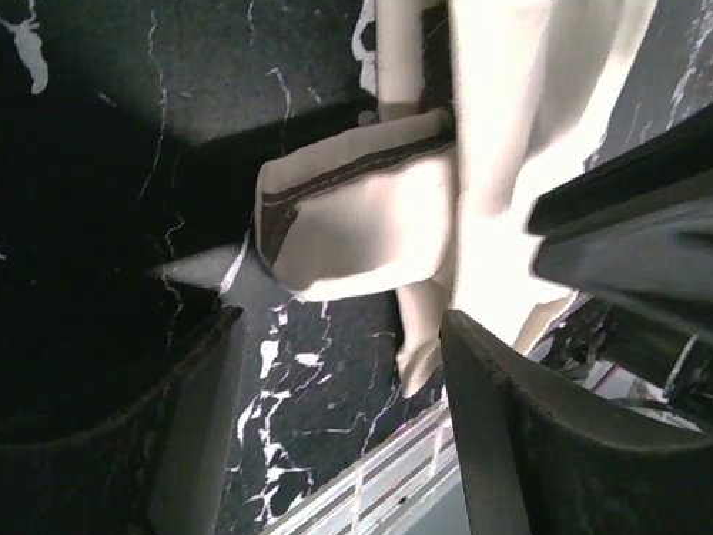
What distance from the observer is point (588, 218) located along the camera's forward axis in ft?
0.470

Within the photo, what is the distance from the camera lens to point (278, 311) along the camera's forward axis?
0.552 ft

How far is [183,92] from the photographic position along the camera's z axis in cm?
11.5

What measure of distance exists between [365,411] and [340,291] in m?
0.098

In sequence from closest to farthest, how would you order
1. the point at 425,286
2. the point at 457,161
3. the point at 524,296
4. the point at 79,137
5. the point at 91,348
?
the point at 79,137, the point at 91,348, the point at 457,161, the point at 425,286, the point at 524,296

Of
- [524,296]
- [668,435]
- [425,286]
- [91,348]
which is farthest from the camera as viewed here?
[524,296]

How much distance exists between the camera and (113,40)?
0.100m

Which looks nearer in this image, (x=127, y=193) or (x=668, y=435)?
(x=668, y=435)

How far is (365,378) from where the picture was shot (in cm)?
22.4

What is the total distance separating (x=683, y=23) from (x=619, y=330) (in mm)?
235

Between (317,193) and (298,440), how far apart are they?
0.362 ft

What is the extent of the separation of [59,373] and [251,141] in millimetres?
68

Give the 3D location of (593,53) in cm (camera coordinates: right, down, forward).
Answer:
(8.1, -7.3, 18.9)

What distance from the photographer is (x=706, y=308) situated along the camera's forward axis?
145 millimetres

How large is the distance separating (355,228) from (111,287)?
0.198ft

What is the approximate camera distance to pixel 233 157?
13.1 centimetres

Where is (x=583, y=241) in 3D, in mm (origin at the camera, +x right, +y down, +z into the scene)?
(57, -6, 141)

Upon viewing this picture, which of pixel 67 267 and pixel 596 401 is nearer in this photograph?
pixel 596 401

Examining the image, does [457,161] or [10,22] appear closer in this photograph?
[10,22]

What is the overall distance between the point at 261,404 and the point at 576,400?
0.387 ft

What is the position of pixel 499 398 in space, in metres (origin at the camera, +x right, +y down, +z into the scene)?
(0.024, 0.022, 0.095)

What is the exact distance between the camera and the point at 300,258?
0.465ft

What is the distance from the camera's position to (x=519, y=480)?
8.5 cm
